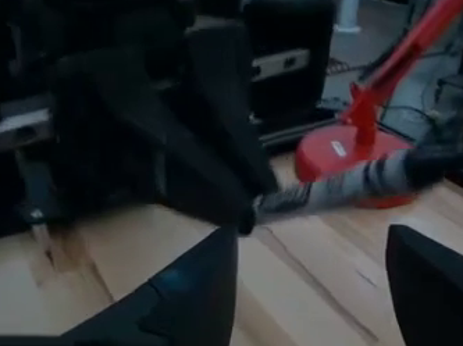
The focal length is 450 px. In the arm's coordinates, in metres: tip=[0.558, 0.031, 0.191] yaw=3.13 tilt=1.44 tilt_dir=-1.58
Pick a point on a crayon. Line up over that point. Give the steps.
Crayon: pixel (356, 184)
Going straight down, the gripper lands at: (314, 244)
Offset right in the picture ≈ 0.007 m
Offset up in the picture ≈ -0.006 m (as if seen from straight overhead; perspective puts the point's pixel above the landing spot)
Picture right, in the arm's axes = (cos(yaw), sin(yaw)) = (cos(3.13), sin(3.13)) = (-1.000, 0.012)
Picture up, in the arm's axes = (-sin(yaw), cos(yaw)) = (-0.012, -1.000)
Move = offset right * picture right + offset up * picture up = 0.007 * (-1.000, 0.012) + (-0.006) * (-0.012, -1.000) = (-0.007, 0.006) m
Goal = tip + move = (0.558, 0.031) + (-0.007, 0.006) = (0.551, 0.037) m
Distance to move = sqrt((-0.007)^2 + 0.006^2) = 0.009 m
Lined up before the move (within 0.02 m)? 0.009 < 0.02, so yes
